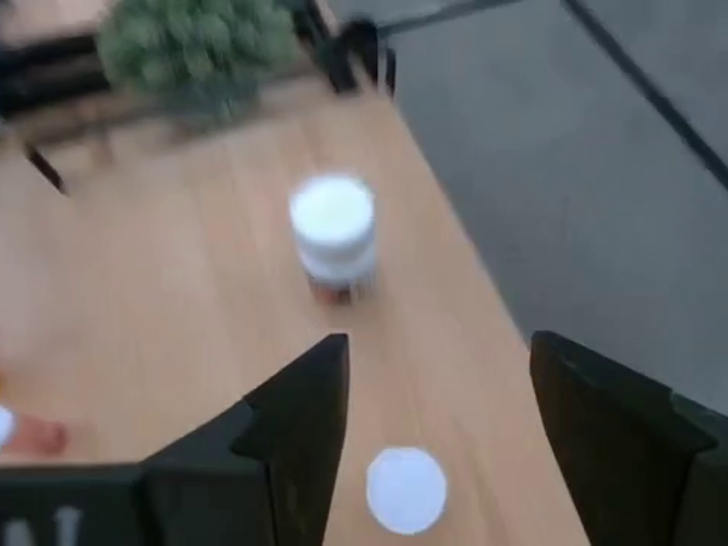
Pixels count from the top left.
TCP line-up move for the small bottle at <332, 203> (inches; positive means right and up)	[-1.5, +0.5]
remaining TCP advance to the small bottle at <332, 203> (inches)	3.9
